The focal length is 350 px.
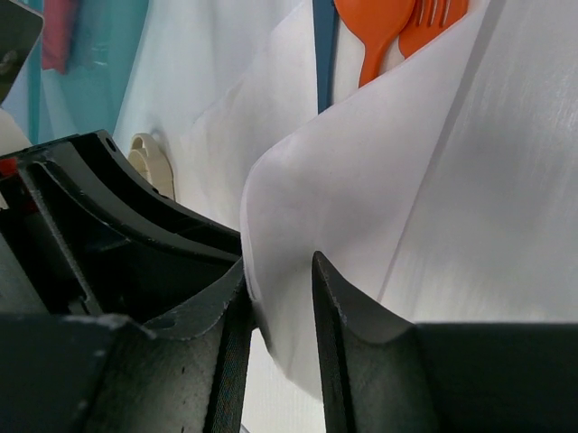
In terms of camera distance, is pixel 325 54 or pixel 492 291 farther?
pixel 325 54

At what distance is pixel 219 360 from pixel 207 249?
8.4 cm

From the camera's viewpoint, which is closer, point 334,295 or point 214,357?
point 214,357

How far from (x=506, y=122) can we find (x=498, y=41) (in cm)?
2.6

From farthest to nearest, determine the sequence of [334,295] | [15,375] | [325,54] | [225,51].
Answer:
[225,51]
[325,54]
[334,295]
[15,375]

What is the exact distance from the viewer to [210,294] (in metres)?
0.097

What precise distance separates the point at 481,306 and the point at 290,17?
0.157m

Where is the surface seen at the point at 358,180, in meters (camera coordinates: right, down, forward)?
(0.028, -0.014, 0.145)

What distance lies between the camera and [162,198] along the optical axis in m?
0.174

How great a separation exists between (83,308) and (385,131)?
0.130m

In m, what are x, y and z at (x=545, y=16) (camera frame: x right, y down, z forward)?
(0.076, -0.059, 0.104)

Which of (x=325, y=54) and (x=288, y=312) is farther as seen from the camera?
(x=325, y=54)

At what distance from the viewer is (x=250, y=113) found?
0.688 feet

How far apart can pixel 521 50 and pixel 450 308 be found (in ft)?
0.325

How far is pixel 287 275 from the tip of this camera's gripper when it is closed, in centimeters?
1.4

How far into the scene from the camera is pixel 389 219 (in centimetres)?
15.3

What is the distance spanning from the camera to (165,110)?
0.285 metres

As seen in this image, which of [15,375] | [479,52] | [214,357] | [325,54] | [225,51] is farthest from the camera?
[225,51]

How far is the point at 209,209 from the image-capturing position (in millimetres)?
271

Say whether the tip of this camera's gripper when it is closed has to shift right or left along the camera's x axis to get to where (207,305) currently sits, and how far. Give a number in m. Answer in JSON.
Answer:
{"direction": "left", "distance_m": 0.018}

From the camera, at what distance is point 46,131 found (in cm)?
46.2

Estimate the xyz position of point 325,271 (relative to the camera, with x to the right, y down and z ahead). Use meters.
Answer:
(0.012, 0.019, 0.118)

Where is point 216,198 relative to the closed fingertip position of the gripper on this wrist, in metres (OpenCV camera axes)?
(-0.052, -0.031, 0.111)

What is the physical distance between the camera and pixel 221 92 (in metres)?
0.226

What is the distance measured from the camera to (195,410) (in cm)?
6.2

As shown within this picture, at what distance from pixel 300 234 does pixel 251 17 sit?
0.424 feet

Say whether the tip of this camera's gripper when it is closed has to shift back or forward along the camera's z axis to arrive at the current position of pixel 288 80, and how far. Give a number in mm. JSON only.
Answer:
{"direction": "forward", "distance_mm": 33}
